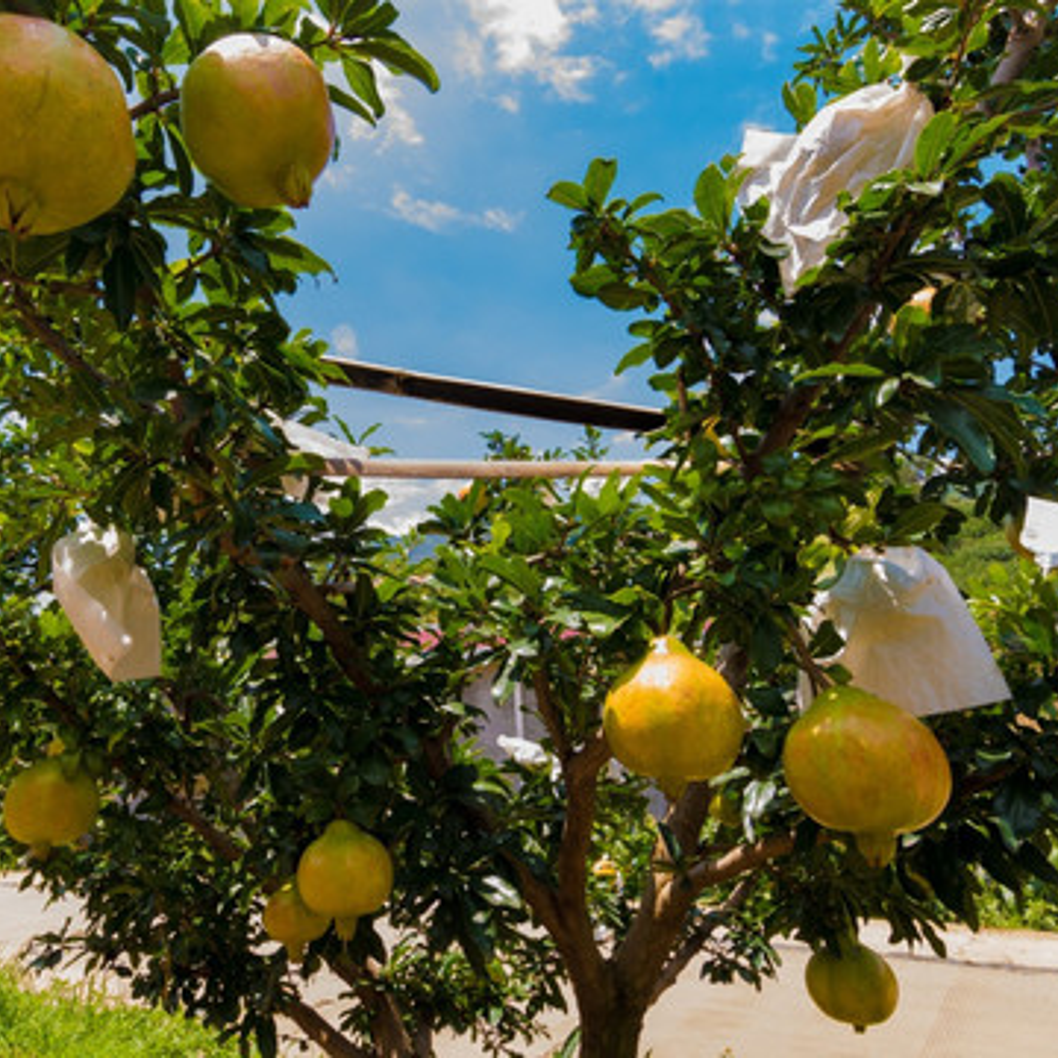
Estimate depth: the protective bag on fruit at [830, 168].
A: 42.0 cm
B: 79.6 cm
C: 11.6 cm
D: 22.1 cm
=> B
